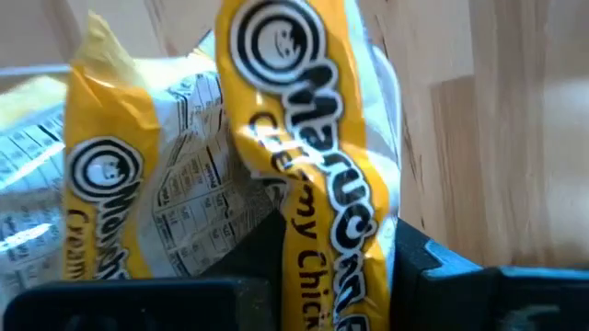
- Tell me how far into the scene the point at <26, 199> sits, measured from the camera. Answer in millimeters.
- approx. 87 millimeters
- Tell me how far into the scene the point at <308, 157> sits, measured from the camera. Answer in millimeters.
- approx. 67 millimeters
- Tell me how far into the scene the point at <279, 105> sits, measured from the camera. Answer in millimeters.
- approx. 67 millimeters
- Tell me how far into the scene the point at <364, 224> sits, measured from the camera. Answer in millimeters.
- approx. 68 millimeters
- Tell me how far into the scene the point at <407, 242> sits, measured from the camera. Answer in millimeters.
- approx. 75 millimeters
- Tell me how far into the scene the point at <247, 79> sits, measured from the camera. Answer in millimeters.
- approx. 65 millimeters
